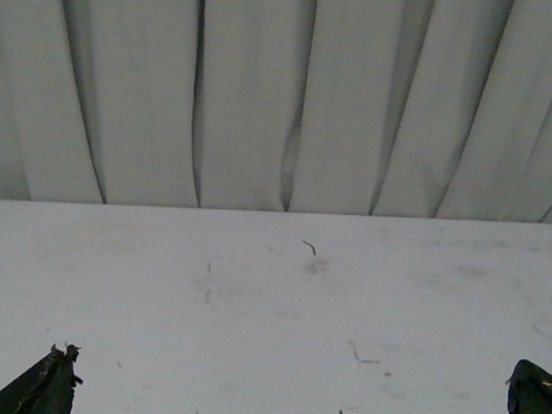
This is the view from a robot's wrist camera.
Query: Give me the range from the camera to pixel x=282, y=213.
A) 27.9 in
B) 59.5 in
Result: A
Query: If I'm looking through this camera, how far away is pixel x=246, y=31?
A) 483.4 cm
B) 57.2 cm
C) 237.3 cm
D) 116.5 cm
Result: B
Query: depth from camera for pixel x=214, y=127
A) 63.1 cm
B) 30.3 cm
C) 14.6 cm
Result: A
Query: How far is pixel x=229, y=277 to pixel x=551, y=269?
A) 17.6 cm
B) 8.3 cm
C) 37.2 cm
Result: C
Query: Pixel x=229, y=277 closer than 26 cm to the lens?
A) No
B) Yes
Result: A
